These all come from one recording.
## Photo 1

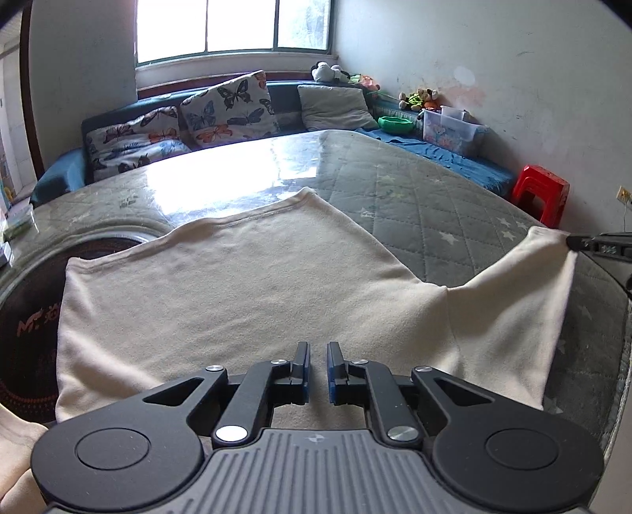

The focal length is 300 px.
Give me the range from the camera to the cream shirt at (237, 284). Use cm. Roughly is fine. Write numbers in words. Twenty-one centimetres.
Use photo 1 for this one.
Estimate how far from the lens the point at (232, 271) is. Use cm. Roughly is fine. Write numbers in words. Twenty-three centimetres.
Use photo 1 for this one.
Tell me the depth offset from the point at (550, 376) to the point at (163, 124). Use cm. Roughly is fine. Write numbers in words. One hundred twenty-six centimetres.
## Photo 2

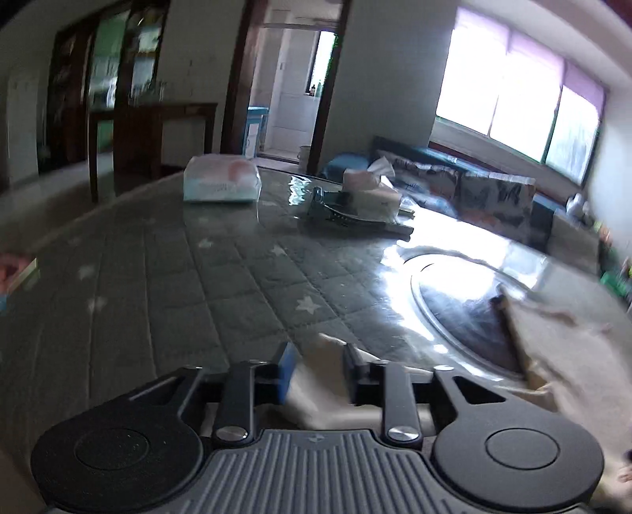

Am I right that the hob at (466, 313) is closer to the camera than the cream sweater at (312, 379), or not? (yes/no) No.
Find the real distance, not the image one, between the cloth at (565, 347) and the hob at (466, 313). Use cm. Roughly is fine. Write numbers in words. Sixteen centimetres.
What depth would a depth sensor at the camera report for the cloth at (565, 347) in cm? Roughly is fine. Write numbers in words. Twenty-seven centimetres.
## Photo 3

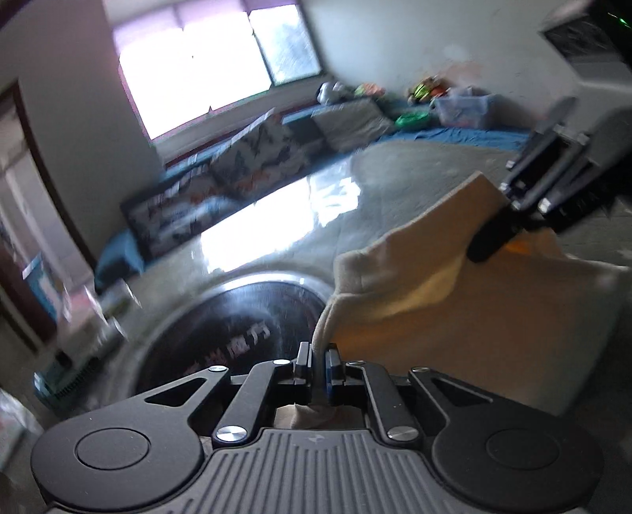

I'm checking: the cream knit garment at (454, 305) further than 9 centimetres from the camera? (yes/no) Yes.
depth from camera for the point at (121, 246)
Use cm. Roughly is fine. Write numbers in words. One hundred twenty-five centimetres.
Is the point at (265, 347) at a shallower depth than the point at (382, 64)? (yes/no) Yes.
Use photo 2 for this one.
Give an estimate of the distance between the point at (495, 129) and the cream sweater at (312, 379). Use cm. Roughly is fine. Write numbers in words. Three hundred nine centimetres.
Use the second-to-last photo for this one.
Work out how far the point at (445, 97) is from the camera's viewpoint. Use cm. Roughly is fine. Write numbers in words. Two hundred twenty-two centimetres.
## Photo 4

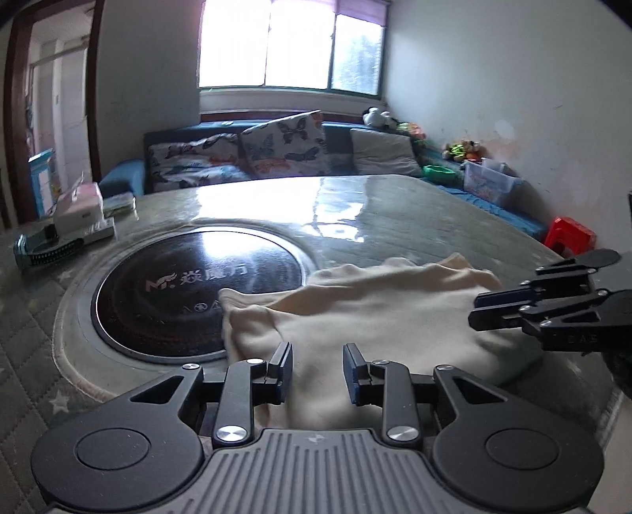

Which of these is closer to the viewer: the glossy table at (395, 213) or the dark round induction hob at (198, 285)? The dark round induction hob.
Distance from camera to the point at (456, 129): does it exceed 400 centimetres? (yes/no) No.
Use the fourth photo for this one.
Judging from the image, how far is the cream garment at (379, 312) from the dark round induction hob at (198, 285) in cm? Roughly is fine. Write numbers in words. Eighteen centimetres.
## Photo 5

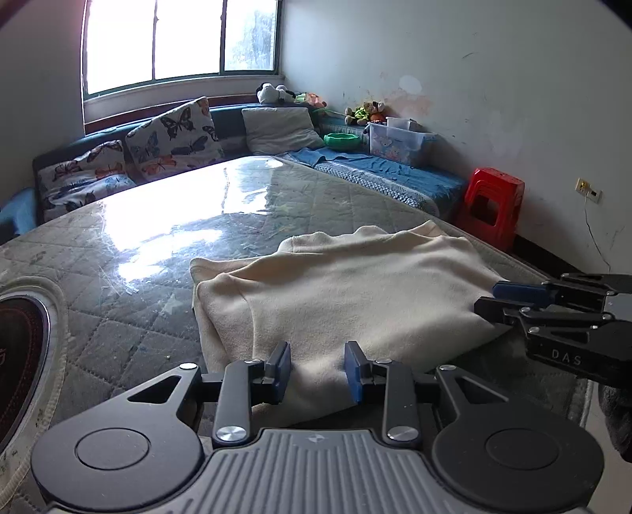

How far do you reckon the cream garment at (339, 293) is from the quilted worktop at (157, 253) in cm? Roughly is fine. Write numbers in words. Twenty-one centimetres.
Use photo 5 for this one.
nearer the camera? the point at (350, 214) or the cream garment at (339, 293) The cream garment at (339, 293).
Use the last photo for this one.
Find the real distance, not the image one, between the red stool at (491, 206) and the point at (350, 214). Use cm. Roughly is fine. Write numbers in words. One hundred fifty-two centimetres.
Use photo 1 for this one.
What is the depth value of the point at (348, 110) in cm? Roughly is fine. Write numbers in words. Two hundred one centimetres.
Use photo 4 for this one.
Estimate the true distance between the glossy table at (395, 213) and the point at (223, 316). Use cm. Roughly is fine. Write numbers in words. Thirty-six centimetres.
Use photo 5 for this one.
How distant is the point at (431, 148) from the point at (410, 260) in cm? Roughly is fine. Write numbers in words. One hundred ninety-two centimetres.
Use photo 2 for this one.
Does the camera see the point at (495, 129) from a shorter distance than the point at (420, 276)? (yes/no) No.
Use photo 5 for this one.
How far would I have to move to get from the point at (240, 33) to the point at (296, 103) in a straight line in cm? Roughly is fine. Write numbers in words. One hundred nineteen centimetres.
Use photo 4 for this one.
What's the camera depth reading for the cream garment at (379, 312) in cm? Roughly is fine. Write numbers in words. Twenty-three centimetres.
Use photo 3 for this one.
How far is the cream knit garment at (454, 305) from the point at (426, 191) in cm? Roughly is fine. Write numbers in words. Twenty-five centimetres.
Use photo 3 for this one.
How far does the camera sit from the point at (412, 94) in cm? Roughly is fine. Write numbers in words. Two hundred centimetres.
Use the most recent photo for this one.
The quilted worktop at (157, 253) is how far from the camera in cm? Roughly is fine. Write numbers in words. Twenty-nine centimetres.
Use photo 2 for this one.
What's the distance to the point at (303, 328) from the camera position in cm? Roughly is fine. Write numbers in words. Twenty-five centimetres.
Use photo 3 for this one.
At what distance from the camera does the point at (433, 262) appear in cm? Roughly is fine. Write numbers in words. Eighteen centimetres.
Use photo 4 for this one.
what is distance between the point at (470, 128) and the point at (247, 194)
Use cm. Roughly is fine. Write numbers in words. Two hundred thirty-eight centimetres.
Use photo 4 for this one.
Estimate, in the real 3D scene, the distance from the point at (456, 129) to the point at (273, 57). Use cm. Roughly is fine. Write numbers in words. One hundred eighty-six centimetres.
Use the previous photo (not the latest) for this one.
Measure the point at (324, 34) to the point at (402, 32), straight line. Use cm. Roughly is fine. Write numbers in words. Eighty-six centimetres.
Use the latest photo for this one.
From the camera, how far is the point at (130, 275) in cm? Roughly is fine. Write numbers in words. Twenty-five centimetres.
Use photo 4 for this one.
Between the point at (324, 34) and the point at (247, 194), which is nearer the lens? The point at (247, 194).
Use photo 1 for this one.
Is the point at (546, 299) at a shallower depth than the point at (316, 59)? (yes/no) Yes.
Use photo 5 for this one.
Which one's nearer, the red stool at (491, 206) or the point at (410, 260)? The point at (410, 260).
